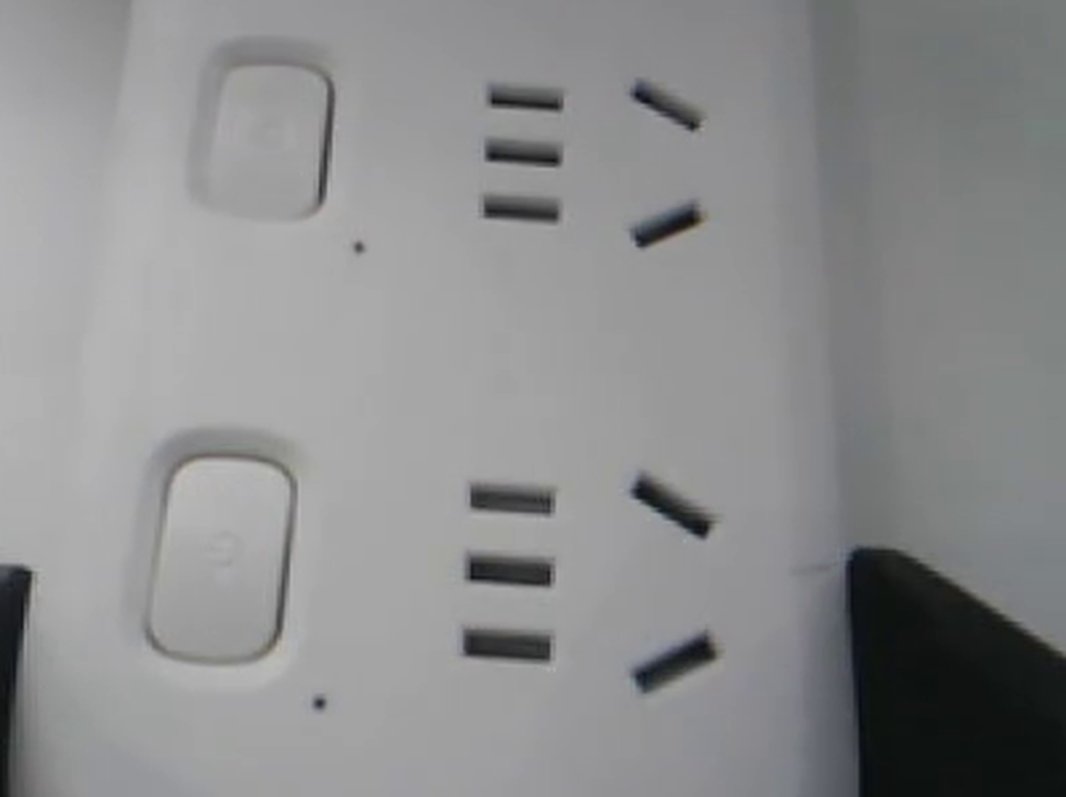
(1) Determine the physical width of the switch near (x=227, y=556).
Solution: My estimate is 1.1 centimeters.
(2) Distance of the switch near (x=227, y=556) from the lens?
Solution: Approximately 10.7 centimeters.
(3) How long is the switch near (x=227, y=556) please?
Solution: Looks like 1.7 centimeters.
